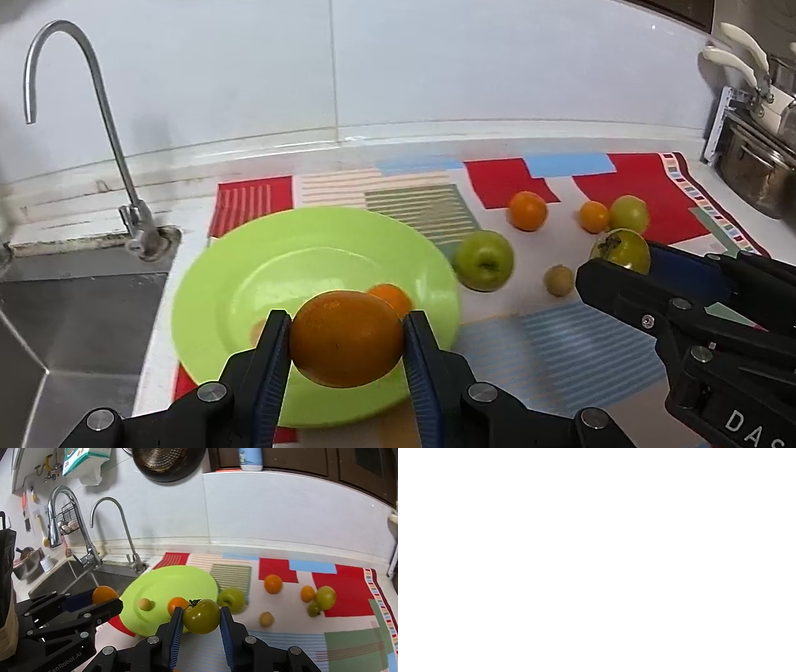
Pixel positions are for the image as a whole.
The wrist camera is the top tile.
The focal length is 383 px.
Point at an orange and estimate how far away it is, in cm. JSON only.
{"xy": [346, 340], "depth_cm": 10.5}
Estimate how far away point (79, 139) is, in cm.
38.7
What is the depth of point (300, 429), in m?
0.212
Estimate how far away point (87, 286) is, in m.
0.349
